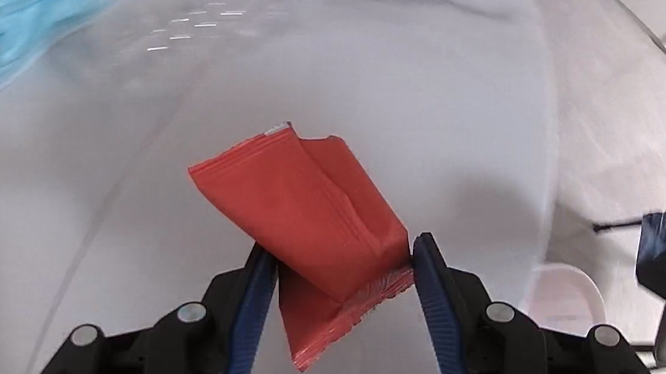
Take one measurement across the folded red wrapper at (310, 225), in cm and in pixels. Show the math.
Actual span ≈ 6.4 cm
Endpoints: (260, 134), (362, 319)
Apparent span = √((362 − 260)² + (319 − 134)²) = 211 px
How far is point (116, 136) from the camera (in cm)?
18.8
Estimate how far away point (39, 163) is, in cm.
17.5
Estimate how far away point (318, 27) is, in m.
0.230
